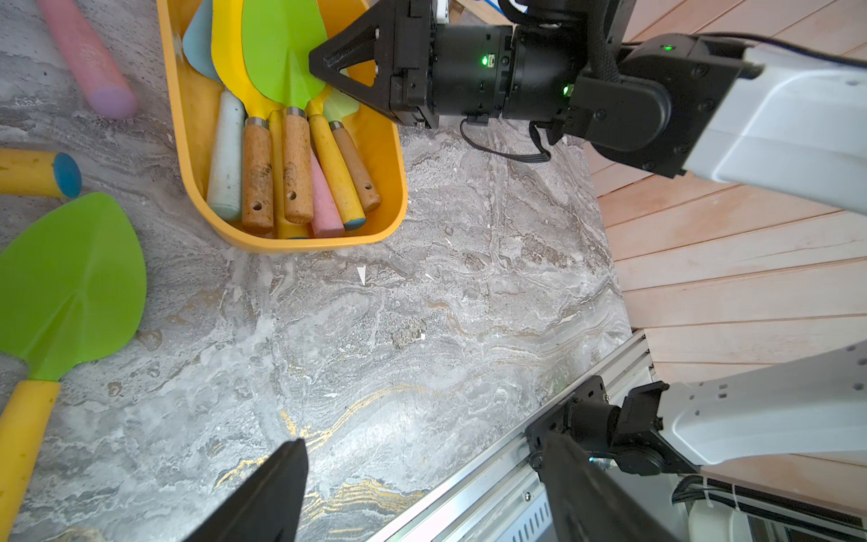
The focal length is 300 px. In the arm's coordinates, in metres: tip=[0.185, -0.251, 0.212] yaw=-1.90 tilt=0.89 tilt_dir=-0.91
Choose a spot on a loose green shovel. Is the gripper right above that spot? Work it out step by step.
Loose green shovel: at (71, 281)
Where the gripper would land: (294, 391)
Error right in the picture ≈ -0.142 m
Error up in the picture ≈ 0.072 m
Picture right, in the arm's axes = (cos(yaw), sin(yaw)) = (cos(-1.90), sin(-1.90)) = (-0.323, -0.946)
Picture up, in the arm's axes = (-sin(yaw), cos(yaw)) = (0.946, -0.323)
Move = error right · picture right + error up · picture up = -0.142 · (-0.323, -0.946) + 0.072 · (0.946, -0.323) = (0.114, 0.111) m
Goal = tip + move = (0.185, -0.251) + (0.114, 0.111) = (0.299, -0.140) m
Length of the move = √(0.114² + 0.111²) = 0.159 m
Lined up (within 0.02 m)? 0.159 ≥ 0.02, so no
